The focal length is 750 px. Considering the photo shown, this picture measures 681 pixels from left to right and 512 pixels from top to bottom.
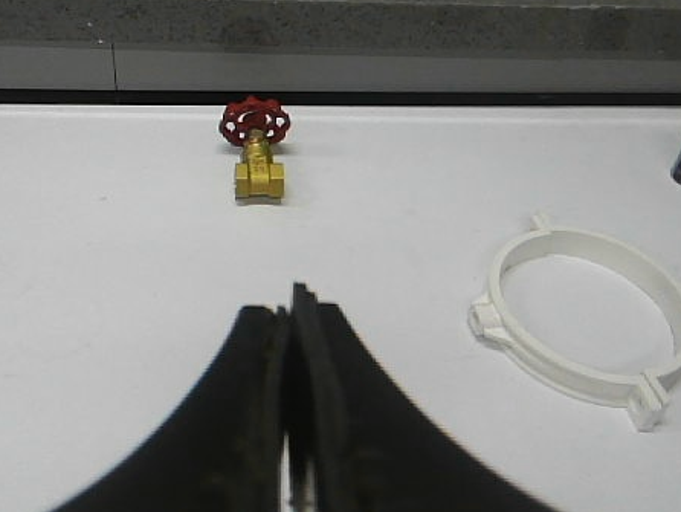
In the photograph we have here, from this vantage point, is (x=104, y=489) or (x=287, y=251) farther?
(x=287, y=251)

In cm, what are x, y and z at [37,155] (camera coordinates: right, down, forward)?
(-22.0, -7.3, 52.8)

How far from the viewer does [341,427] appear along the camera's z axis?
0.276 feet

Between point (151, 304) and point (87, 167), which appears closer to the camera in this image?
point (151, 304)

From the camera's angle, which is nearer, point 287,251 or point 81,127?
point 287,251

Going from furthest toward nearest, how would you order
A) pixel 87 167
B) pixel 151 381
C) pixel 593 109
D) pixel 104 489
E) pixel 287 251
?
pixel 593 109 → pixel 87 167 → pixel 287 251 → pixel 151 381 → pixel 104 489

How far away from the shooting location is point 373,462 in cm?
7.6

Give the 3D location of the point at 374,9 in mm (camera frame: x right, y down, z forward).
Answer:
(26, -183, 548)

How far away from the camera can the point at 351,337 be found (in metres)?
0.112

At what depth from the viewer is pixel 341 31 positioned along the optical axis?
55.8 centimetres

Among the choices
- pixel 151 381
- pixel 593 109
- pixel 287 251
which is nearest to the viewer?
pixel 151 381

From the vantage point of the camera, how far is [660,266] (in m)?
0.492

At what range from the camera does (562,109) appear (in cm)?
64.0

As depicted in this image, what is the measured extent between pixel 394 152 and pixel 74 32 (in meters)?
0.257

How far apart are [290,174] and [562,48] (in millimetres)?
242

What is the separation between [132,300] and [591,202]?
32.9 centimetres

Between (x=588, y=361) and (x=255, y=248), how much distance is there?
20.8 centimetres

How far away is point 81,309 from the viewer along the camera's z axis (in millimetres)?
432

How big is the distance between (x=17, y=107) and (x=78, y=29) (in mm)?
87

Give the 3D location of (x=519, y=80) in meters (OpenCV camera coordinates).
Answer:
(0.150, -0.147, 0.629)

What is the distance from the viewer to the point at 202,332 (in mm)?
431

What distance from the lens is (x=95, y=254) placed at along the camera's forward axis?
0.465 m

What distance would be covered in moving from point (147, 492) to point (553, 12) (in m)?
0.569
